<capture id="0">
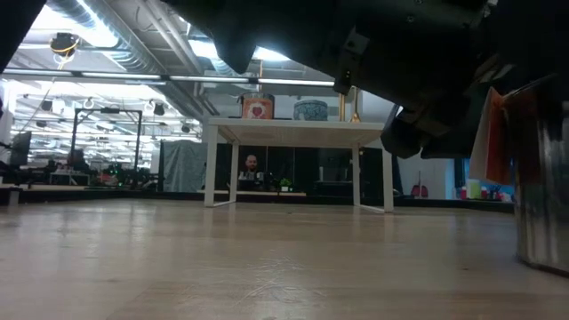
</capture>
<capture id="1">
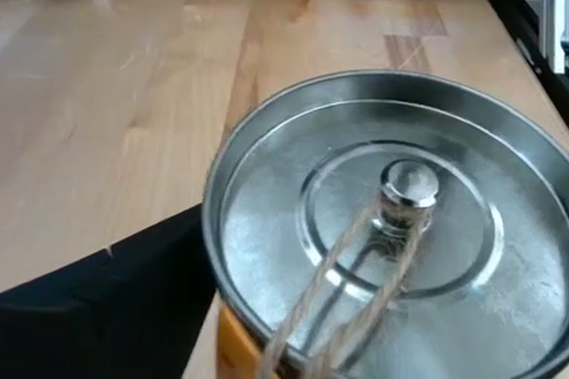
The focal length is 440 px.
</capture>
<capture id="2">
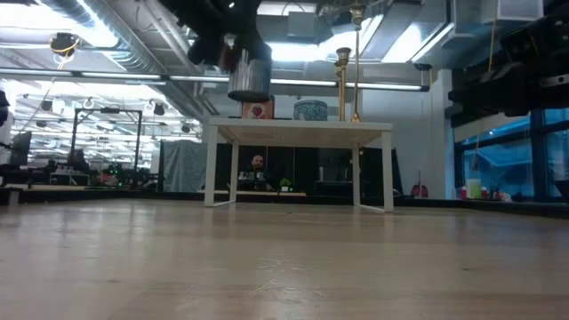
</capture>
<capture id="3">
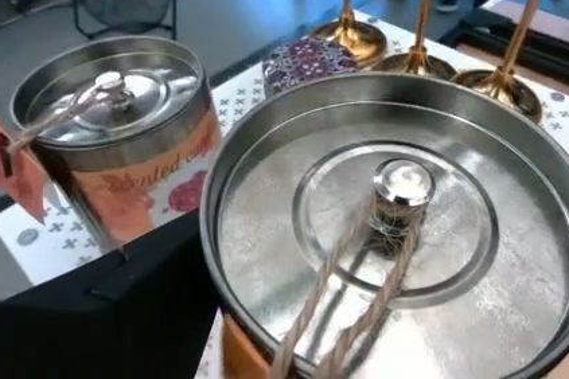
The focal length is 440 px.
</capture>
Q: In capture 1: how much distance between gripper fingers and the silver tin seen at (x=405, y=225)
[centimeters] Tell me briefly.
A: Roughly 2.7 cm.
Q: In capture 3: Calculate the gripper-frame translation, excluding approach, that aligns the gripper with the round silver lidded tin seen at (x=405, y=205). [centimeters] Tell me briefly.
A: That's 0.3 cm to the right and 1.4 cm up.
